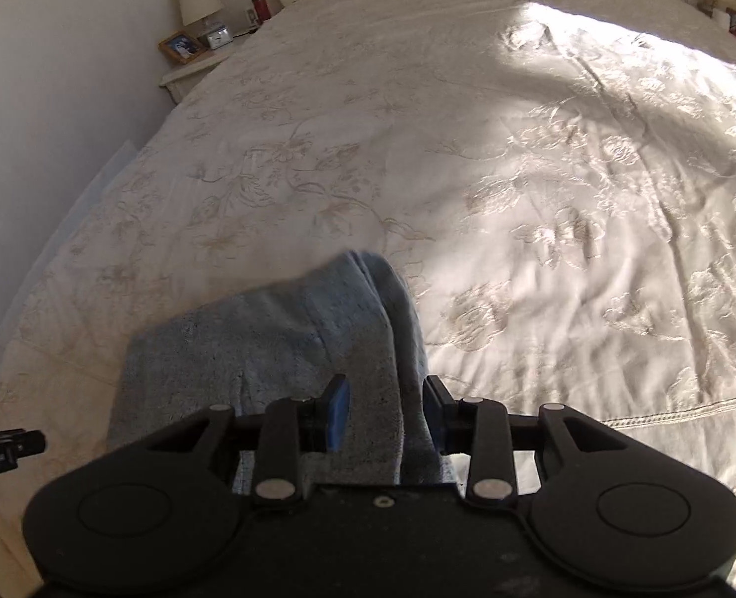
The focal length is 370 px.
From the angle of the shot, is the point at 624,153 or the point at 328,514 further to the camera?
the point at 624,153

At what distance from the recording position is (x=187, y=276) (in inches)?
14.34

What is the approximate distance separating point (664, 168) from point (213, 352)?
502 mm

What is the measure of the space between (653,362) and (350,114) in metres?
0.475

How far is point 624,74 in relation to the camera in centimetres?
45.6

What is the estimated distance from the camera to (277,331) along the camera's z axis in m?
0.248

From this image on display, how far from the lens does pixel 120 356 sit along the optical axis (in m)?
0.331

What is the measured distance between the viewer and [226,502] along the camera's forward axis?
5.1 cm

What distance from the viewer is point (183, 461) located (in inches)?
2.38

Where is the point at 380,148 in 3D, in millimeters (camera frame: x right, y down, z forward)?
(13, -177, 412)

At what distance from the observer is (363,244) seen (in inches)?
13.14

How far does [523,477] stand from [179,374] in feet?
0.814

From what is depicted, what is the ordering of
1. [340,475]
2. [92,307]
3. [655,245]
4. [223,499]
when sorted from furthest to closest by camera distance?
[92,307] → [655,245] → [340,475] → [223,499]

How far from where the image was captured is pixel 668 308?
232 millimetres

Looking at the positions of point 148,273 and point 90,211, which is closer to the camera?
point 148,273

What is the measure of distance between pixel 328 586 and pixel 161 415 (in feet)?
0.842

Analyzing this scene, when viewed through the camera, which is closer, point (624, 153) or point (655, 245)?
point (655, 245)

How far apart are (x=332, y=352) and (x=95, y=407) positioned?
0.957ft

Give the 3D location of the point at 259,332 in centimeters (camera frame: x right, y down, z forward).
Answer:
(-7.7, 2.3, 25.2)

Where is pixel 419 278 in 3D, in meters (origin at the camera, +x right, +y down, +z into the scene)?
(0.042, -0.017, 0.301)

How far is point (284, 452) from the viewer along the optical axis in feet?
0.227

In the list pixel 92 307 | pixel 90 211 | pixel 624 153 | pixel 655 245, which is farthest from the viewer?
pixel 90 211

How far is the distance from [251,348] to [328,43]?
33.01 inches
